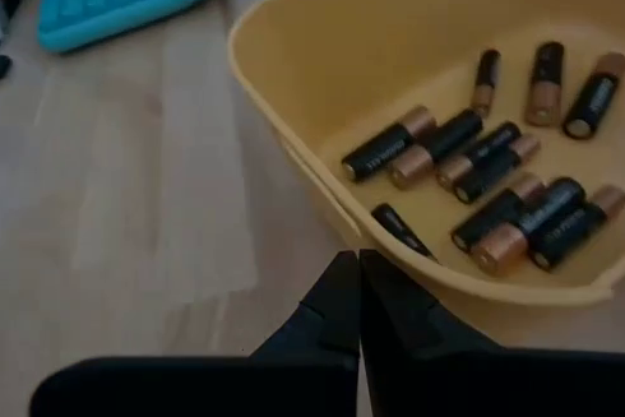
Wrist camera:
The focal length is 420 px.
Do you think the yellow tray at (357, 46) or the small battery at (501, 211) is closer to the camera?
Going with the small battery.

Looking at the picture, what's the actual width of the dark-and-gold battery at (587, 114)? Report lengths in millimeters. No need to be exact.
13mm

